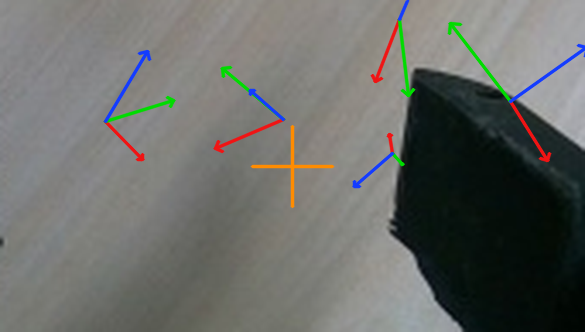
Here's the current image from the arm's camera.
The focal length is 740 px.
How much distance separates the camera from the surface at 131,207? About 0.163 meters.
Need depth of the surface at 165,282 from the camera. About 0.162 meters.
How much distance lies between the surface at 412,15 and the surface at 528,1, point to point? About 0.029 meters.
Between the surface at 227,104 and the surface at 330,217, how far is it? About 0.034 meters.
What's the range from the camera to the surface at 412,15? About 0.186 meters.
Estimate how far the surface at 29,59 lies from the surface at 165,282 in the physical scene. About 0.060 meters.
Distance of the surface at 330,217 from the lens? About 0.171 meters.
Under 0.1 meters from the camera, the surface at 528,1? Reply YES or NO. NO.
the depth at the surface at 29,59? About 0.166 meters.
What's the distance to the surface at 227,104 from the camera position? About 0.173 meters.
